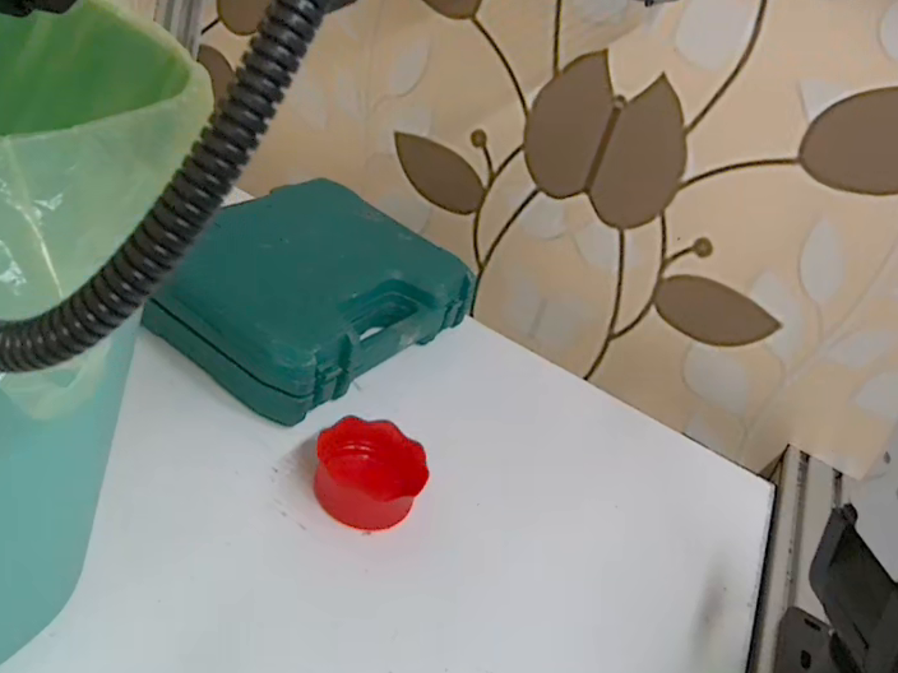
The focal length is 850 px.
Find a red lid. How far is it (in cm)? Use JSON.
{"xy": [371, 464], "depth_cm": 55.8}
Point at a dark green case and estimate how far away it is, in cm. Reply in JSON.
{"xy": [302, 289], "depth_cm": 63.3}
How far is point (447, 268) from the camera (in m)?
0.742
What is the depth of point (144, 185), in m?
0.291
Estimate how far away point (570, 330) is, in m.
0.839
